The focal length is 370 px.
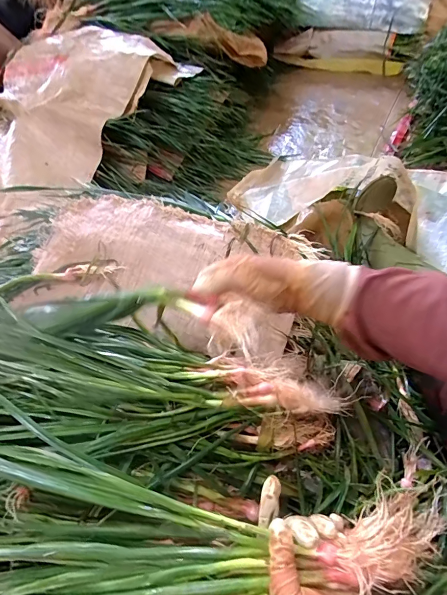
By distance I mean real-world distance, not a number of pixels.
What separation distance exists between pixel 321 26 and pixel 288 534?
174.0 cm

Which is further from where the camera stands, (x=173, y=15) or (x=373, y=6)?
(x=373, y=6)

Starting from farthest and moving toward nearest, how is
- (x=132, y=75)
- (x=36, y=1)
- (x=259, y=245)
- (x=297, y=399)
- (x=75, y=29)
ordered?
(x=36, y=1), (x=75, y=29), (x=132, y=75), (x=259, y=245), (x=297, y=399)

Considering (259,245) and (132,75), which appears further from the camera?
(132,75)

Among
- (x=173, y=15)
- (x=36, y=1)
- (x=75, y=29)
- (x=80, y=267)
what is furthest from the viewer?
(x=36, y=1)

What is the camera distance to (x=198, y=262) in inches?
22.48

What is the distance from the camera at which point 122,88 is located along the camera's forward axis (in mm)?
1043

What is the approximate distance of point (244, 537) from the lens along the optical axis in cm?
30.5

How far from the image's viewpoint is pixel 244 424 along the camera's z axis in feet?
1.58

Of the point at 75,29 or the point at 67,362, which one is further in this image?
the point at 75,29

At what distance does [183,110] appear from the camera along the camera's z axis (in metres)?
1.06

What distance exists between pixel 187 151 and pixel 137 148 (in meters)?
0.14

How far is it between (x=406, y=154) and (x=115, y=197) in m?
0.92

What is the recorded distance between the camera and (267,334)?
1.800 ft

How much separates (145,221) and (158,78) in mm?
662

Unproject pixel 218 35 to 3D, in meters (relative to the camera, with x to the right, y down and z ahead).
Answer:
(-0.006, -0.780, 1.176)

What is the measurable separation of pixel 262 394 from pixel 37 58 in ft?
4.21

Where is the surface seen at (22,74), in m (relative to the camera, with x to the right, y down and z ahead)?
(-0.582, -0.655, 1.217)

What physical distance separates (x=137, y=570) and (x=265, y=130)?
4.183ft

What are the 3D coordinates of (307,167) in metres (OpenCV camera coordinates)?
(0.258, -0.389, 1.125)

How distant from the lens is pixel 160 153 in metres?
1.09

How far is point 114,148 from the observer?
104.8 cm

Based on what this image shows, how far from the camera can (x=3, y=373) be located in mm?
482
